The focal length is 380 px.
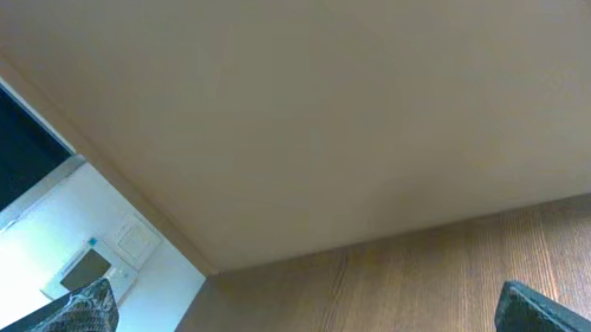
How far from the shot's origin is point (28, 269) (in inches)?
26.01

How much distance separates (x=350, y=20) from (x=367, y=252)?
0.366 meters

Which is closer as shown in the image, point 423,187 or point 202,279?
point 423,187

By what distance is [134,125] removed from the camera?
70.7 centimetres

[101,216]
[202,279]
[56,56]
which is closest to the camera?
[56,56]

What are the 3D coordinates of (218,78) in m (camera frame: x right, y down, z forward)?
(-0.114, -0.130, 0.571)

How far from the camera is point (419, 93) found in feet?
1.544

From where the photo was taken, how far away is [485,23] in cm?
39.7

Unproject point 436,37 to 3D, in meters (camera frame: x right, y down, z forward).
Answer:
(0.159, -0.145, 0.423)

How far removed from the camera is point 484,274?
461 millimetres

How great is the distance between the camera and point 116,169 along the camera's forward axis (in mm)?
810

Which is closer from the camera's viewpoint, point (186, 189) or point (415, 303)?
point (415, 303)

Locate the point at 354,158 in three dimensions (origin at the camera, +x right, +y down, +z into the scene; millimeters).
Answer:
(87, -11, 566)

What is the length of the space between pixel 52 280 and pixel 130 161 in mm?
249

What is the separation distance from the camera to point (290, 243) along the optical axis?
0.742 metres

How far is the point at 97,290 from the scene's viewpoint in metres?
0.090

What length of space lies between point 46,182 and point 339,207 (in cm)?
56.0

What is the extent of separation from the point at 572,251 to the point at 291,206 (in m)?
0.409

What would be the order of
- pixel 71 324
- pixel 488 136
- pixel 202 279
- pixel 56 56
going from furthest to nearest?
pixel 202 279, pixel 56 56, pixel 488 136, pixel 71 324

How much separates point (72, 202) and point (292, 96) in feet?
1.641

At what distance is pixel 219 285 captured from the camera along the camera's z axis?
852 mm

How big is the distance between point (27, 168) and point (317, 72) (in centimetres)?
62.3

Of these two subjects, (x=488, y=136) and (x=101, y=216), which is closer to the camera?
(x=488, y=136)
